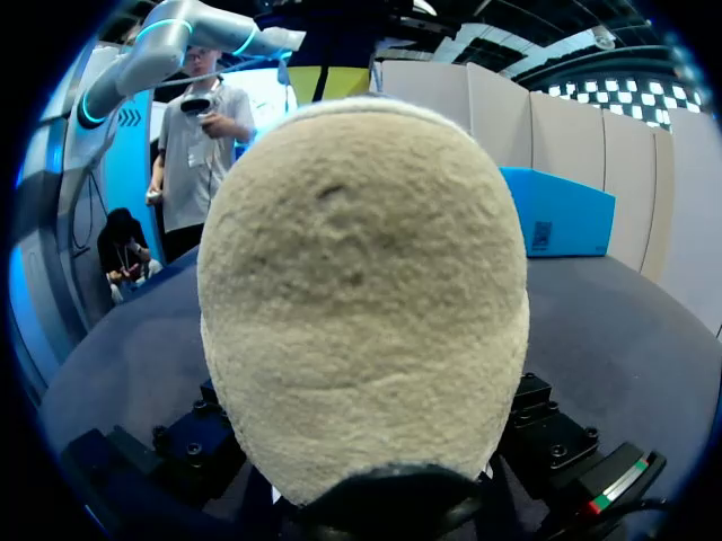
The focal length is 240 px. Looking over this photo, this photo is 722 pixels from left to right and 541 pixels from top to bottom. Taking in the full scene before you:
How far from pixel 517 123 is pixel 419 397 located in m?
2.324

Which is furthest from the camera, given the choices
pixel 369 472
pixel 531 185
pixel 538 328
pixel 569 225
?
pixel 569 225

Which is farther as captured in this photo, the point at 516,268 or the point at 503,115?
the point at 503,115

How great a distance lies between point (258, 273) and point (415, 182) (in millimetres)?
35

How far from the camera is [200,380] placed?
0.121 m

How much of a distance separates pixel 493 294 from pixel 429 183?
0.027 m

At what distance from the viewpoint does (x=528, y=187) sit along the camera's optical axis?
0.953 feet

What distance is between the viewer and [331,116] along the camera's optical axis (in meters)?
0.041

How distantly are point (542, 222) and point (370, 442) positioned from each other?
0.395 m

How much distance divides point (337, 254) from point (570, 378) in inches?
7.05

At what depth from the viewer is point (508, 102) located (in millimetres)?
1370

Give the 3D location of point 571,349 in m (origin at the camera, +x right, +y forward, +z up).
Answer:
(0.159, 0.140, -0.060)

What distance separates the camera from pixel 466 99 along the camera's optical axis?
4.380 feet

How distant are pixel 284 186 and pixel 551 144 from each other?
2493 millimetres

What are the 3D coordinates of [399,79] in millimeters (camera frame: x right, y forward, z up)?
(179, 1375, 1548)

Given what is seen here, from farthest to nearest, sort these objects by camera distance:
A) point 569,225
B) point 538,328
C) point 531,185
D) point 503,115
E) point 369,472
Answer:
point 503,115 → point 569,225 → point 531,185 → point 538,328 → point 369,472

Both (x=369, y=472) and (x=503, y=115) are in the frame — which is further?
(x=503, y=115)

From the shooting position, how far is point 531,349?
149mm

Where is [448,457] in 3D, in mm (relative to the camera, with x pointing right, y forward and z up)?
(16, 41, -41)

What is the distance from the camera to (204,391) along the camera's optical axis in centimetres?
6.7

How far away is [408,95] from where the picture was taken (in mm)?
1422

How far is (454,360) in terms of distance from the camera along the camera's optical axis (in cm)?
4.4

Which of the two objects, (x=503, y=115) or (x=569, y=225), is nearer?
(x=569, y=225)
